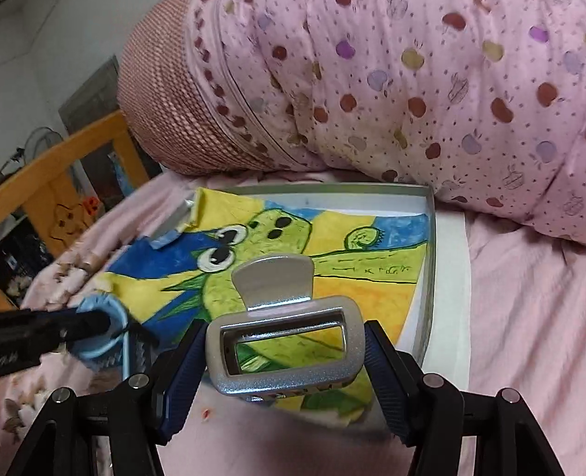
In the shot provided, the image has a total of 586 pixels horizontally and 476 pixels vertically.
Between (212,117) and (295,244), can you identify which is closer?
(295,244)

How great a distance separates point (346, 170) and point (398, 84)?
179 millimetres

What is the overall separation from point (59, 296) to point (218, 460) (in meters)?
0.39

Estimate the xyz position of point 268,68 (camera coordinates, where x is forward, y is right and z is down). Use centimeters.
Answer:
(28.2, -2.6, -19.3)

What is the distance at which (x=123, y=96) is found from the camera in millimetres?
430

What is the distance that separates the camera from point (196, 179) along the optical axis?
55.9cm

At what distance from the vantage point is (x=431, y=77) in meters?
0.18

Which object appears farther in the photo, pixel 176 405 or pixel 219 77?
pixel 219 77

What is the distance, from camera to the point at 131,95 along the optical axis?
1.335 ft

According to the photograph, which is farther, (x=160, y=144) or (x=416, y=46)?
(x=160, y=144)

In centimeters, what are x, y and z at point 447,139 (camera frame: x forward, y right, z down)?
(21.1, 13.5, -8.7)

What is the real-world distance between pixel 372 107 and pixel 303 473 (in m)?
0.30

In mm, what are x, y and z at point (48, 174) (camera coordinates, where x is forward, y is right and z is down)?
(389, -471, -132)

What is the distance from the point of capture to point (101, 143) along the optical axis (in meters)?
0.50

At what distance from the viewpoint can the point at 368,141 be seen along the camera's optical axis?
10.69 inches

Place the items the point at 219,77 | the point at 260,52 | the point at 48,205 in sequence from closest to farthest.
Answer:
the point at 260,52, the point at 219,77, the point at 48,205

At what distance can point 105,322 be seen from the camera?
0.16m

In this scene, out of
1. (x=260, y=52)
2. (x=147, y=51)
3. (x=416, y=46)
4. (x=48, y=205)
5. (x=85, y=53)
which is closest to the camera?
(x=416, y=46)

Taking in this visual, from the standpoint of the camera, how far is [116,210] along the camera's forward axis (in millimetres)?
494

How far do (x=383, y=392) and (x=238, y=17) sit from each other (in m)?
0.35

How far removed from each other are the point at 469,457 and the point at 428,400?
0.396 feet

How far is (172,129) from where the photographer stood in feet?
1.31

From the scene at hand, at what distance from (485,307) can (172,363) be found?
0.769 ft
